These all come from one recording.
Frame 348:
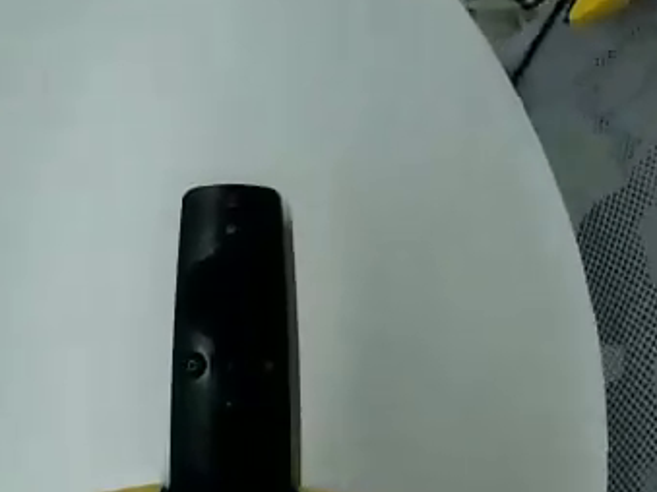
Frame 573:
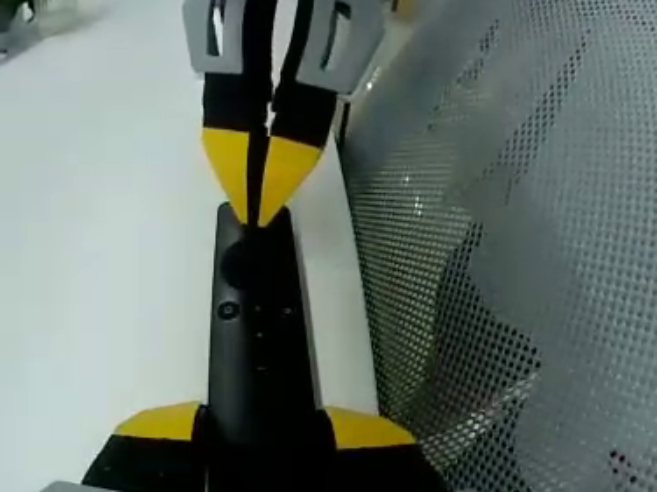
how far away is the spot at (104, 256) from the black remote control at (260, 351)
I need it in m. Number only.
0.093
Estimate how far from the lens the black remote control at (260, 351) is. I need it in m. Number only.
0.130
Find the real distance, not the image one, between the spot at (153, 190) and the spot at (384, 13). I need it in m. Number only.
0.155
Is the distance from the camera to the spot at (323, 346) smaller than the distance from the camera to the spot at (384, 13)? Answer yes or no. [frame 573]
No
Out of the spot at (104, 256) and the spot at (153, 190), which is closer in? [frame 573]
spot at (104, 256)
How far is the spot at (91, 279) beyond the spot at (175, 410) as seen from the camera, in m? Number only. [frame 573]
0.050
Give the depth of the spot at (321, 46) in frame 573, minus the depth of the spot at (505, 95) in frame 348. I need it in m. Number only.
-0.110
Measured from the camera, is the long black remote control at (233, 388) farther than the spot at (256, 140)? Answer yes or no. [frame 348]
No
